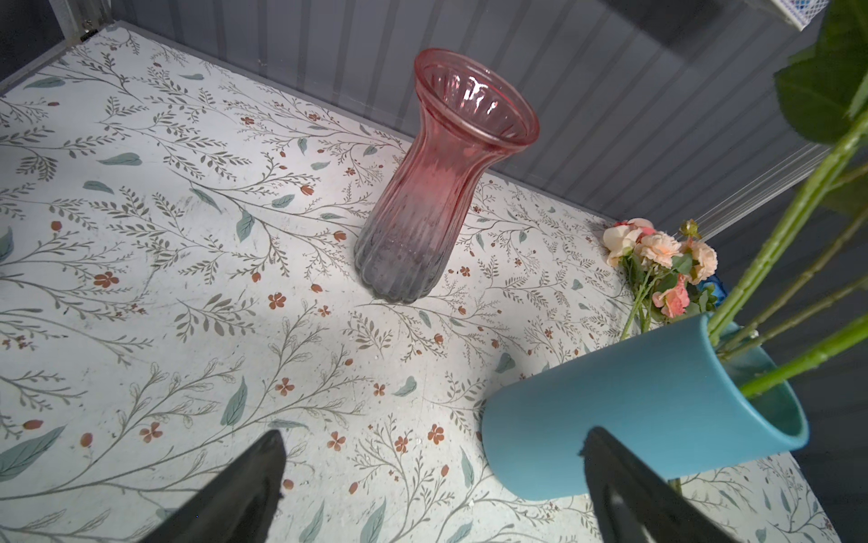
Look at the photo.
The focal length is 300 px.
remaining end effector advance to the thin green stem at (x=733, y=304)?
3.1 inches
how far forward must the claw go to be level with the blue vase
2.6 inches
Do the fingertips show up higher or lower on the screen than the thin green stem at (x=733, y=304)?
lower
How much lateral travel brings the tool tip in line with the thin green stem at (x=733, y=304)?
right: 6.5 inches
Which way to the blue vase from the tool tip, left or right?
right
